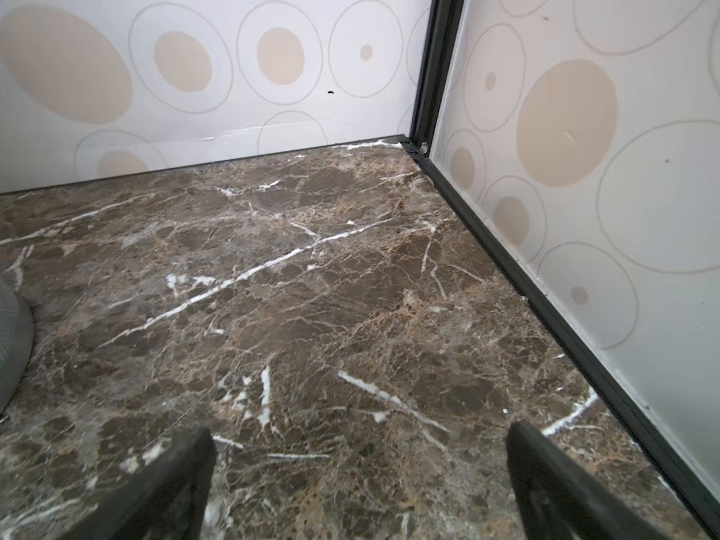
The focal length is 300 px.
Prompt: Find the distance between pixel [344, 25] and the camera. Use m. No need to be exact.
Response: 0.37 m

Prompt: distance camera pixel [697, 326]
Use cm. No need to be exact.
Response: 22 cm

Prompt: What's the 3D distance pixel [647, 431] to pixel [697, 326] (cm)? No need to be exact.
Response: 9 cm

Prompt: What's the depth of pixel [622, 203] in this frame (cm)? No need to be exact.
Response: 25 cm

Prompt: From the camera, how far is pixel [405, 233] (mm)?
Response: 324 mm

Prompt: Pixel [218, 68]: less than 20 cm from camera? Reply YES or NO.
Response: NO

